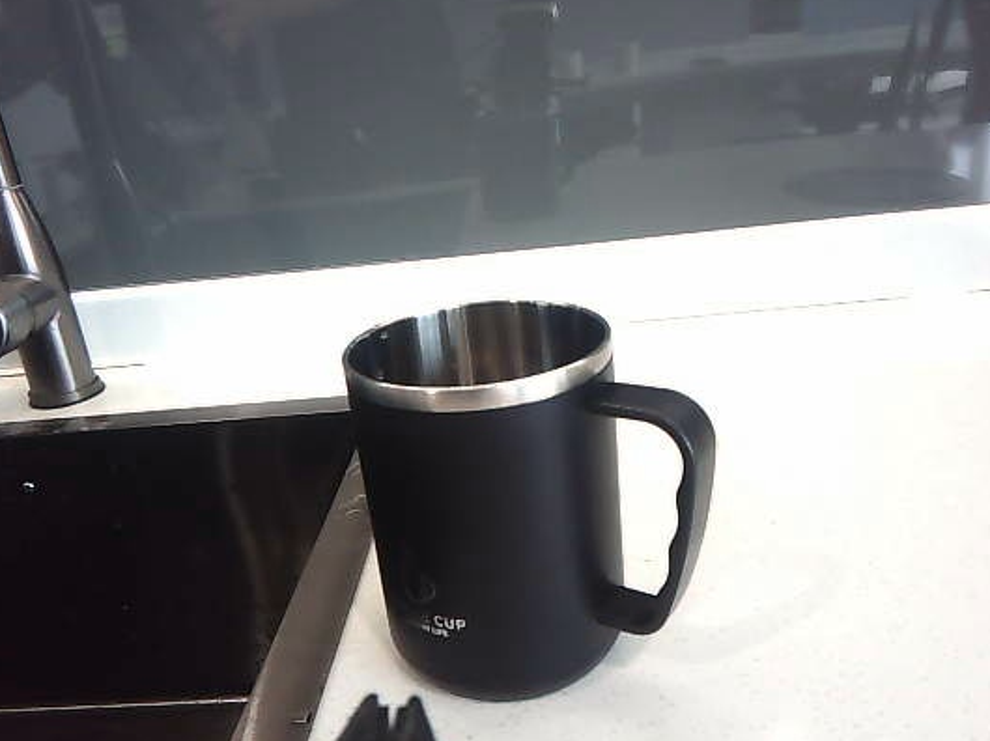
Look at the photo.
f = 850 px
Which would the camera see as farther away: the faucet or the mug?
[A] the faucet
[B] the mug
[A] the faucet
